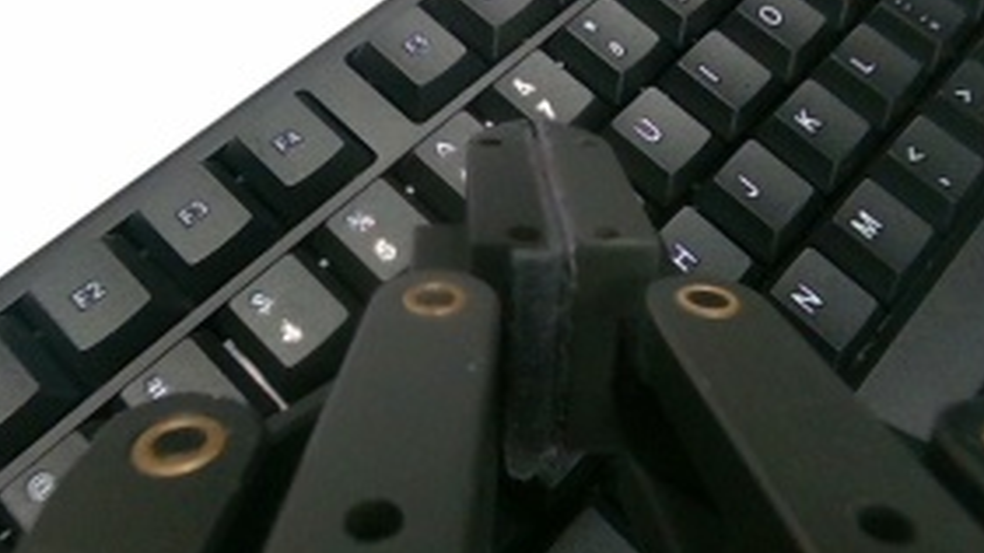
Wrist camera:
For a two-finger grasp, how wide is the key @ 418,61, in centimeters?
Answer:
Around 1.7 cm, I'd say.
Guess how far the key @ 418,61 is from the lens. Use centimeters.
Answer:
Somewhere near 13.1 cm.
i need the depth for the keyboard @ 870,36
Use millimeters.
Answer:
Approximately 143 mm.
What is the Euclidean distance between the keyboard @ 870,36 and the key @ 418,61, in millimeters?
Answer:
Straight line: 85 mm.
